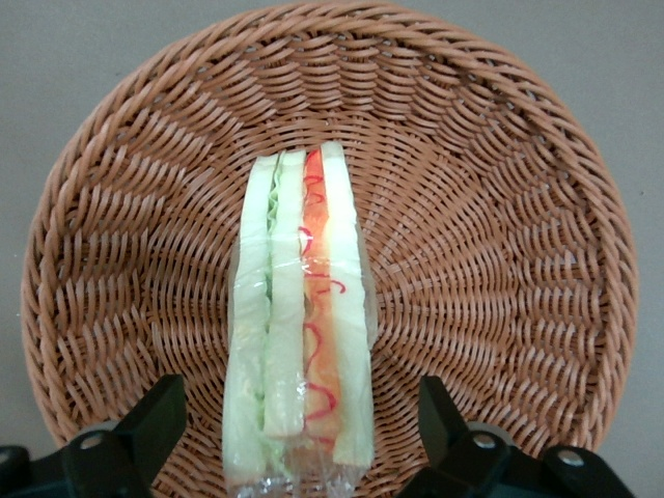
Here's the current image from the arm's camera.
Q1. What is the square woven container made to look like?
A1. The woven container is round, not square.

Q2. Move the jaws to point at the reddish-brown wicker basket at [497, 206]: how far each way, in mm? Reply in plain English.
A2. 108 millimeters to the right and 67 millimeters up to line up with the reddish-brown wicker basket at [497, 206].

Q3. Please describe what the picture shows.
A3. The picture shows a plastic-wrapped sandwich with white bread and green and orange-red fillings lying in a round brown wicker basket on a grey surface, with two black gripper fingers at the lower edge.

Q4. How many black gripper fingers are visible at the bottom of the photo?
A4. There are two black gripper fingers visible.

